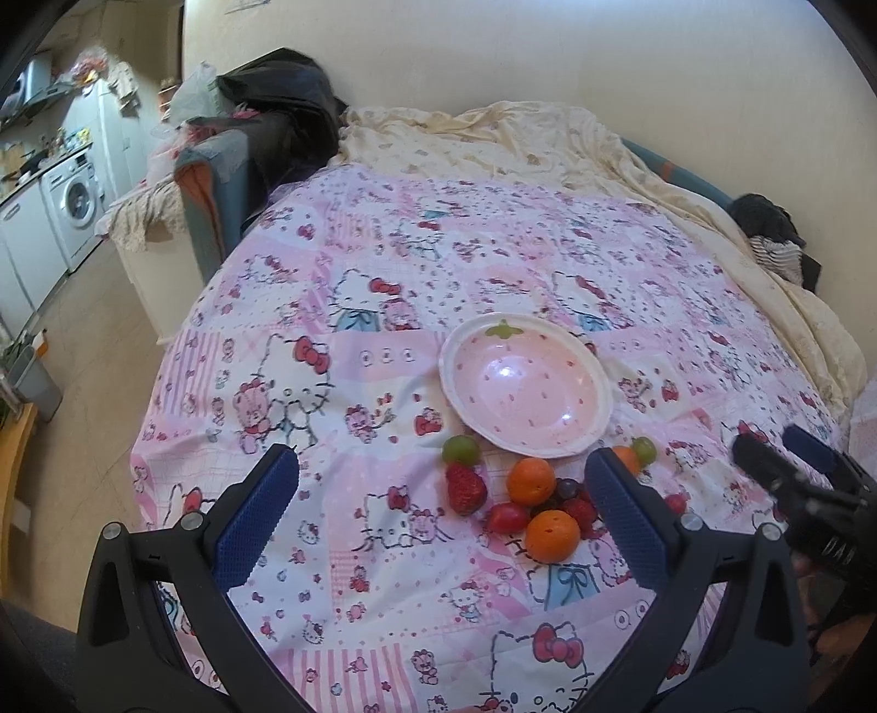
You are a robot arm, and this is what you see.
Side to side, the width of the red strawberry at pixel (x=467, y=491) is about 30 millimetres.
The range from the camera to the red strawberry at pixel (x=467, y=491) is 249 millimetres.
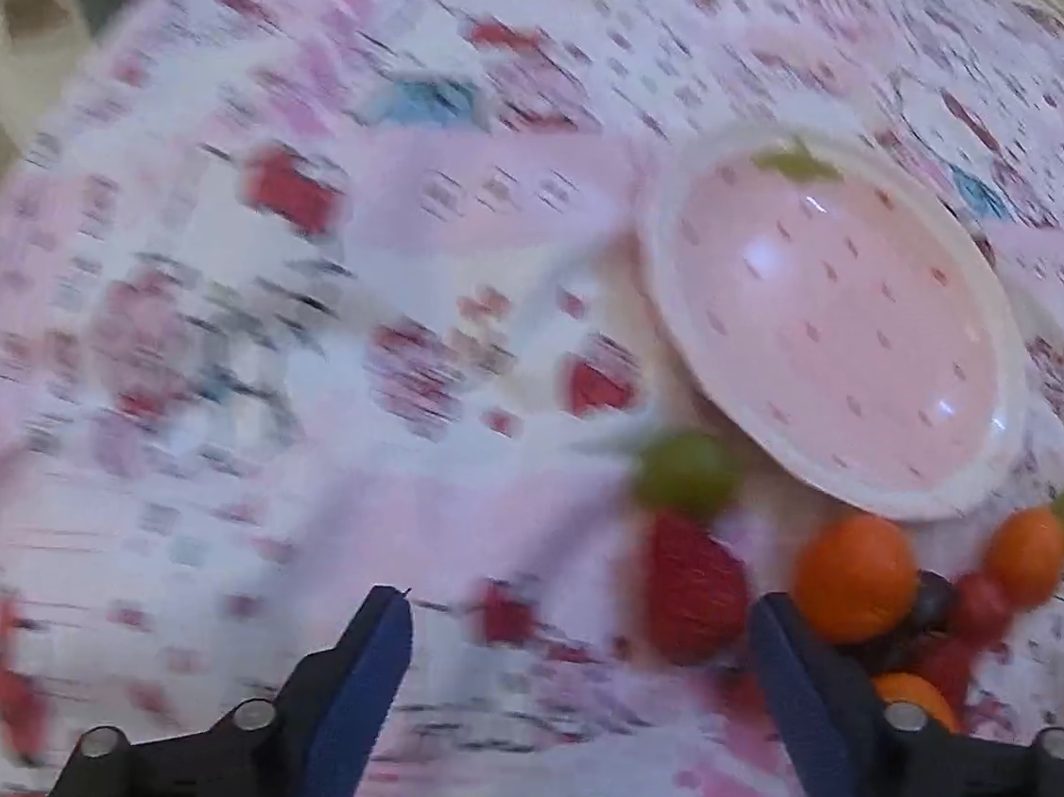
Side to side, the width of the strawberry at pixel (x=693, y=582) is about 30 millimetres.
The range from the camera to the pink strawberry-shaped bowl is 240 millimetres.
